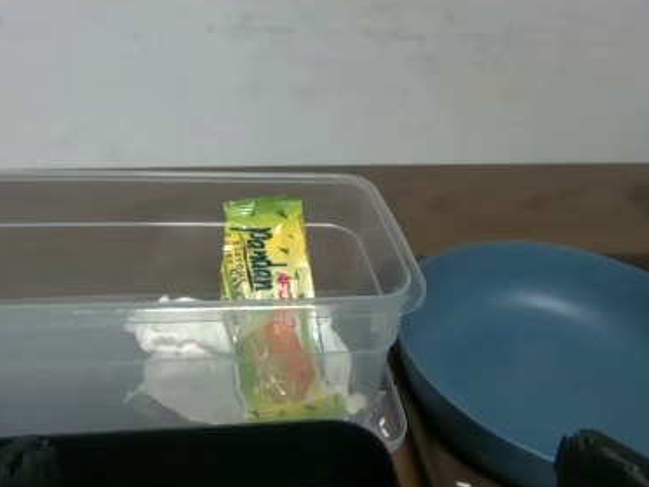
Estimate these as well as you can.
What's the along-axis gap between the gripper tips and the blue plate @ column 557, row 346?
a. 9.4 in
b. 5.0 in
a
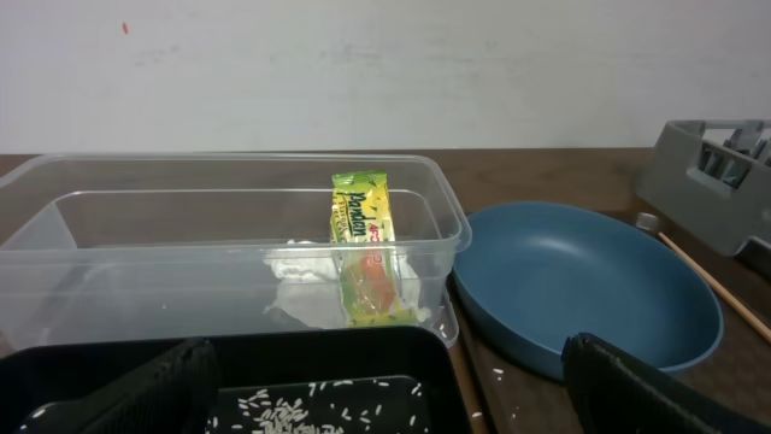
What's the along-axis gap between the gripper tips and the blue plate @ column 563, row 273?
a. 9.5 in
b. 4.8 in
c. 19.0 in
a
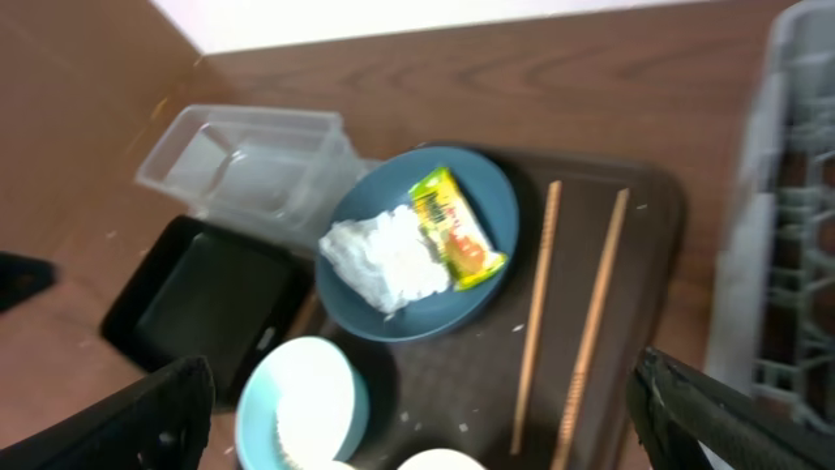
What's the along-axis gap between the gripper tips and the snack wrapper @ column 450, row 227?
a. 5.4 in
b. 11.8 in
b
